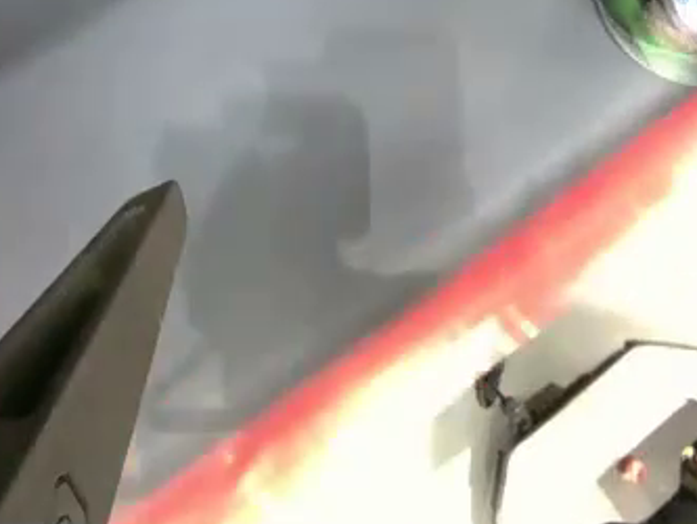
- the spot at pixel x=114, y=390 observed depth: 0.101 metres
- shallower of the spot at pixel x=474, y=516 and the spot at pixel x=220, y=158: The spot at pixel x=220, y=158
- far object the spot at pixel x=365, y=118 vs the spot at pixel x=685, y=313: The spot at pixel x=685, y=313
- depth at the spot at pixel x=423, y=348: 0.224 metres
